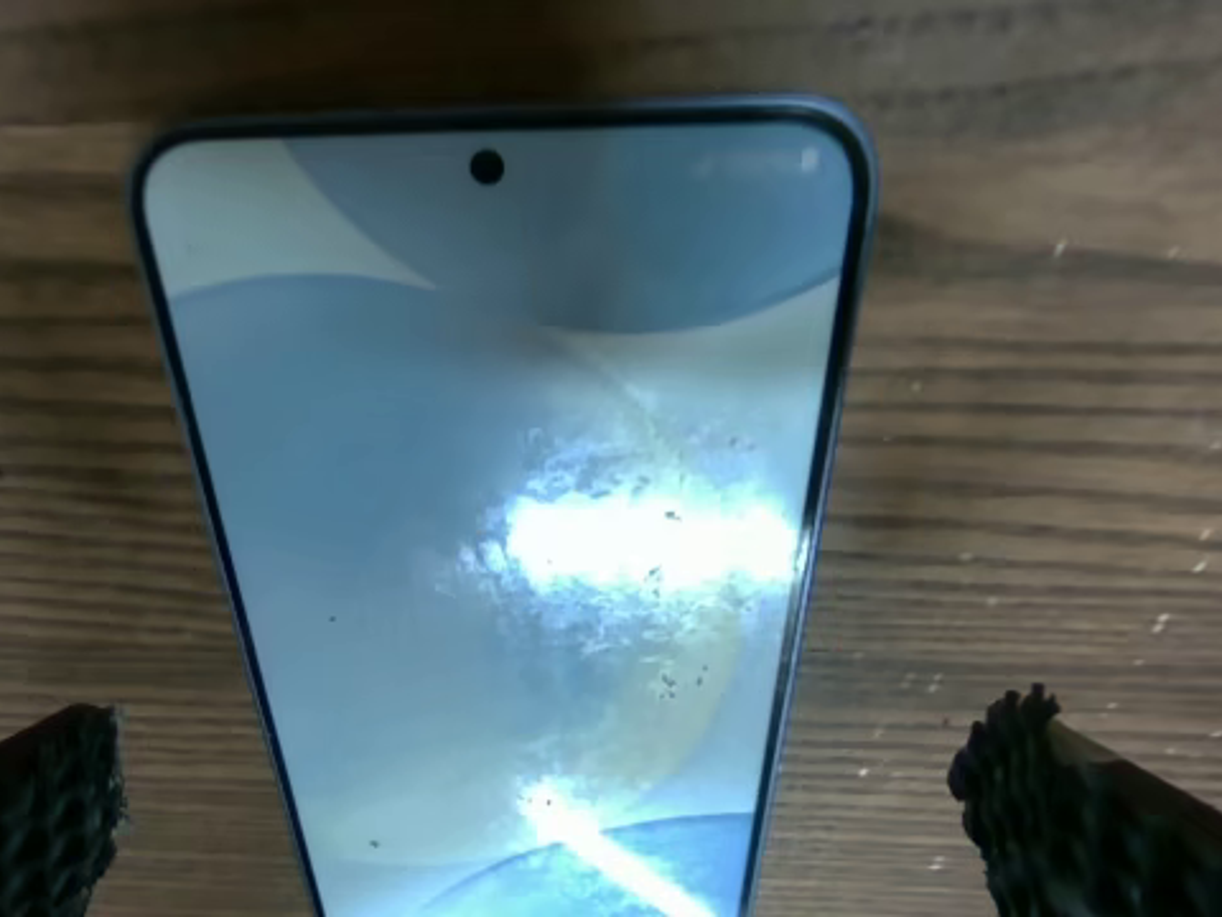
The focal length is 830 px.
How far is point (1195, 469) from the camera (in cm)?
10.4
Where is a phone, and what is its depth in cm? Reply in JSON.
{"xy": [507, 306], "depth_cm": 9.0}
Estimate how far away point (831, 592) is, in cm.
11.5
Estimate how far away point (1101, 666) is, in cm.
12.0
